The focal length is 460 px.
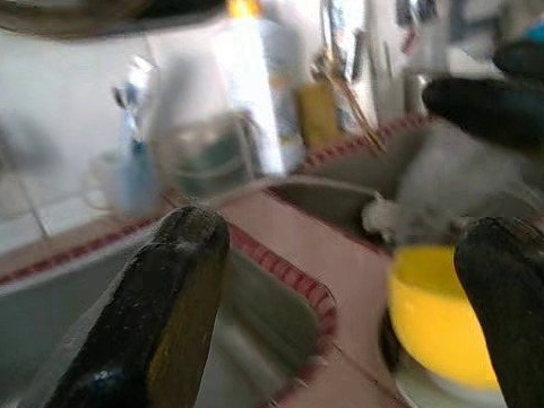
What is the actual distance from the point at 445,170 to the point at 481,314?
2.133 feet

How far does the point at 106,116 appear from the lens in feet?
1.91

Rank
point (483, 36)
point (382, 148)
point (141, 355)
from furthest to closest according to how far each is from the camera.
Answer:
point (483, 36), point (382, 148), point (141, 355)

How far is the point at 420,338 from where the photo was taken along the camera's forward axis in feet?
0.72

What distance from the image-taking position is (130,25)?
0.55 meters

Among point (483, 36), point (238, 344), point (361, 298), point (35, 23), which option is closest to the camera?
point (361, 298)

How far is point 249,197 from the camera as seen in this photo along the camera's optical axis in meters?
0.58

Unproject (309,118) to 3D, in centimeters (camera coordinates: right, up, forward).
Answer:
(5.7, 13.3, 70.0)

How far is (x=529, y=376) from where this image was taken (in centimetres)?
7.1

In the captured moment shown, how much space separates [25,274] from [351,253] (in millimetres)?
349

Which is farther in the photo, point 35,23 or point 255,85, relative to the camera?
point 255,85

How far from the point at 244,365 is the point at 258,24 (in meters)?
0.41

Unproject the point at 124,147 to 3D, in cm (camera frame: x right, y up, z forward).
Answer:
(-17.1, 6.6, 54.3)

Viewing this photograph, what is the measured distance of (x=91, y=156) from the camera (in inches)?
23.06

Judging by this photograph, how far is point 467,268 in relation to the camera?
98 mm

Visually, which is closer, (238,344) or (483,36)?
(238,344)

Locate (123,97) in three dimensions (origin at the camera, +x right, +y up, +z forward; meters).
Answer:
(-0.158, 0.114, 0.499)

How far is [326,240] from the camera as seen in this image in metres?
0.45

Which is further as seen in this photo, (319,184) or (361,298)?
(319,184)

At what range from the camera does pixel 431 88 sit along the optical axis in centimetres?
20.2

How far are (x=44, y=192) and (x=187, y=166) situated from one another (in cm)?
18.0

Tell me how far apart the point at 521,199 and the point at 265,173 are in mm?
388

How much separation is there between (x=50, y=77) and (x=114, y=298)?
21.60 inches
